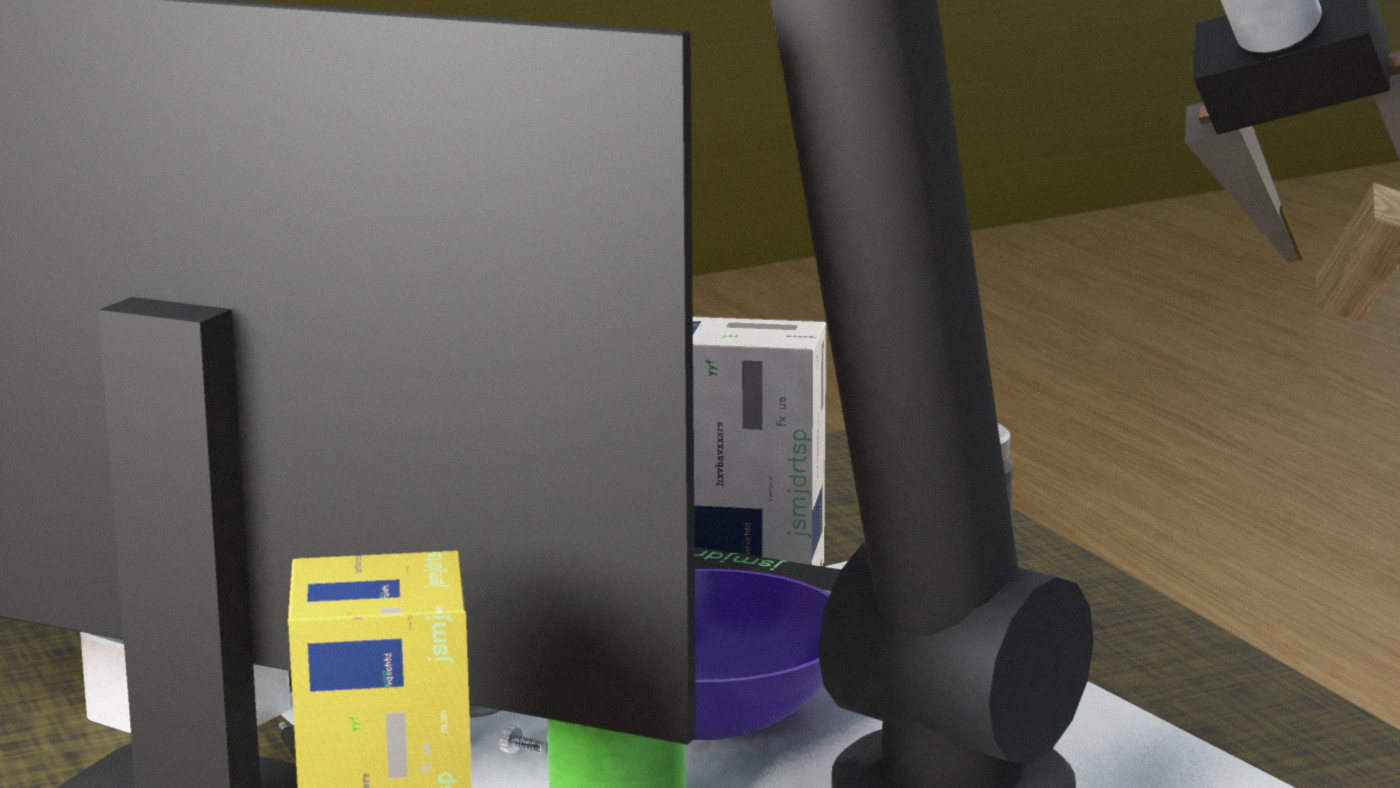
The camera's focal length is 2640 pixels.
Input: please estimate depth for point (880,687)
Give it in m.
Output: 1.26 m
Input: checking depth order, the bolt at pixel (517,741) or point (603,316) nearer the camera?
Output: point (603,316)
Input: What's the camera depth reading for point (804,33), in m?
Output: 1.10 m
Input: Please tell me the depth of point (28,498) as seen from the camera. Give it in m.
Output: 1.28 m
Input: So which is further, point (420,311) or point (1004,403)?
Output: point (1004,403)
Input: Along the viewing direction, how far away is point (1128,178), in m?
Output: 6.22 m
